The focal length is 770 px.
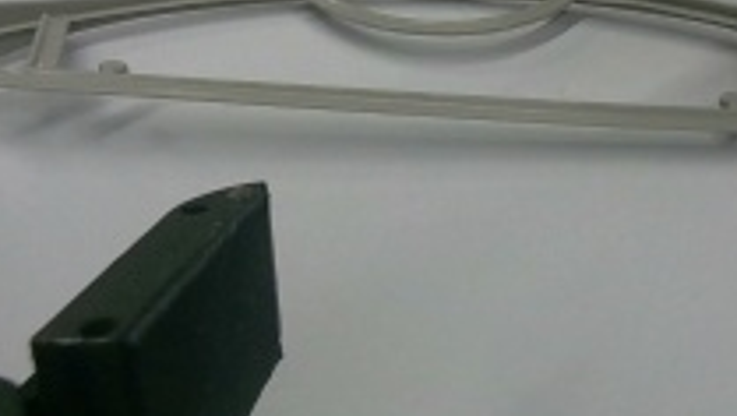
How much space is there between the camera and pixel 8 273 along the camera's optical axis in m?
0.244

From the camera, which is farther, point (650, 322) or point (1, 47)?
point (1, 47)

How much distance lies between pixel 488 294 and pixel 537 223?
34 mm

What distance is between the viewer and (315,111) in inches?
11.46

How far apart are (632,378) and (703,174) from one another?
3.64 inches

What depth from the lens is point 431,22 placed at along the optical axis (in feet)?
1.018

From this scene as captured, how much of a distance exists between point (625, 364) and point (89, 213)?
0.173m

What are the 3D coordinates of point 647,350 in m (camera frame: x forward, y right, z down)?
(0.213, 0.081, 0.041)

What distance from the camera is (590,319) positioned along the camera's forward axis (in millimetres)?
221

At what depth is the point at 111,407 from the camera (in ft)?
0.233

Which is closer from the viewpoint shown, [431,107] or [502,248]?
[502,248]

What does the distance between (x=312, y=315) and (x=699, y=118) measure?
0.157 meters

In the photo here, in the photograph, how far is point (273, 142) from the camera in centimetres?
28.0

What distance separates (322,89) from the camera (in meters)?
0.283

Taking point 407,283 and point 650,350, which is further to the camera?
point 407,283

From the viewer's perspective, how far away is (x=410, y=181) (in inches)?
10.40

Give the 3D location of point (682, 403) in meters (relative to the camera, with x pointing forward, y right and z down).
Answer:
(0.201, 0.086, 0.054)

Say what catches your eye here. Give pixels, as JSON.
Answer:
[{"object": "hanger", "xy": [421, 58]}]
